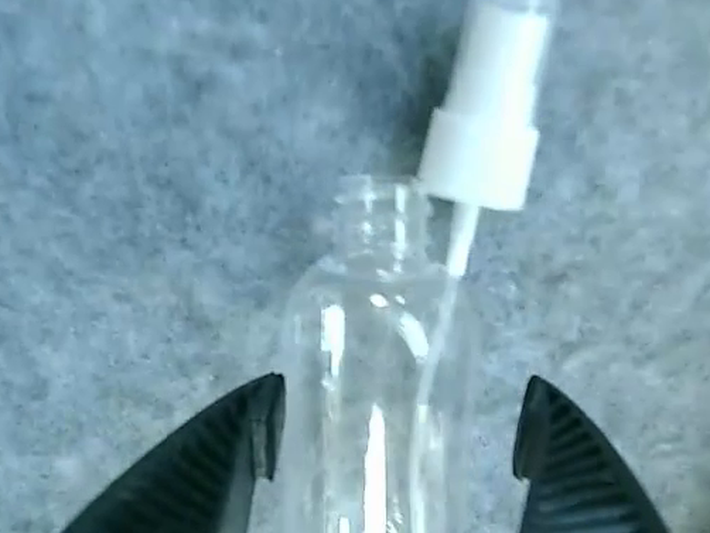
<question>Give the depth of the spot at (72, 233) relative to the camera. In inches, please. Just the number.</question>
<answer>5.7</answer>
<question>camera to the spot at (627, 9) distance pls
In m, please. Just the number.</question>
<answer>0.148</answer>
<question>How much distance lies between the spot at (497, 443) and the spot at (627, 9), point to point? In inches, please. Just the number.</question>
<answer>4.4</answer>
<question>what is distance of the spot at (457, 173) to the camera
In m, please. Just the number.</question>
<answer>0.131</answer>
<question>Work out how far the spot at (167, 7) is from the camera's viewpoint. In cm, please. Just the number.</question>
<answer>13.6</answer>
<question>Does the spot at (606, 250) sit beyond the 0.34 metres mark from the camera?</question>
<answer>no</answer>
